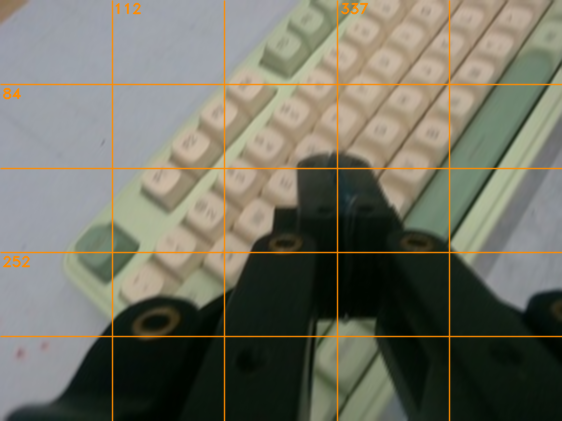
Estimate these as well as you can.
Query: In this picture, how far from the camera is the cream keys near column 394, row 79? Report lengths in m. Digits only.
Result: 0.172
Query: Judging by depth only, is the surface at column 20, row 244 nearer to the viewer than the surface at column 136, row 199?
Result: No
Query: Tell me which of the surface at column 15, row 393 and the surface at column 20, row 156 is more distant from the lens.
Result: surface at column 20, row 156
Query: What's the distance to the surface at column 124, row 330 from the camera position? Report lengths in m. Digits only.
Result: 0.062
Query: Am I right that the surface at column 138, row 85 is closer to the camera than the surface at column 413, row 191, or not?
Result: No
